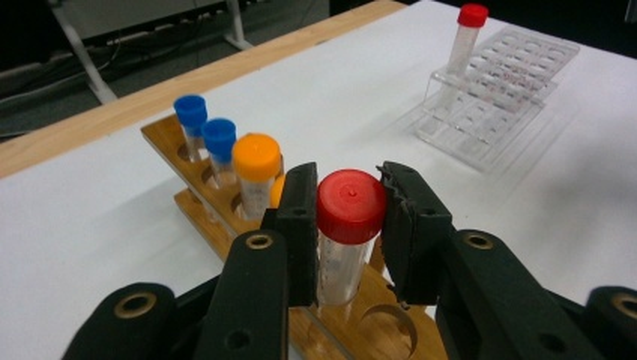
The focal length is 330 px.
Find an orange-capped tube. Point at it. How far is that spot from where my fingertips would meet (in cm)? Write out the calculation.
Where the fingertips would meet: at (346, 202), depth ~ 11.4 cm
Orange-capped tube: at (256, 150), depth ~ 14.1 cm
Forward = object depth - fingertip depth = 14.1 - 11.4 = 2.7 cm
Right of the fingertips ~ -3.6 cm
Down from the fingertips ~ -2.0 cm
Total distance = sqrt(forward**2 + right**2 + down**2) = sqrt(2.7**2 + (-3.6)**2 + (-2.0)**2) = 4.9 cm
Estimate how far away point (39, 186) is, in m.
0.296
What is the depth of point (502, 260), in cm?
6.4
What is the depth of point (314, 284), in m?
0.081
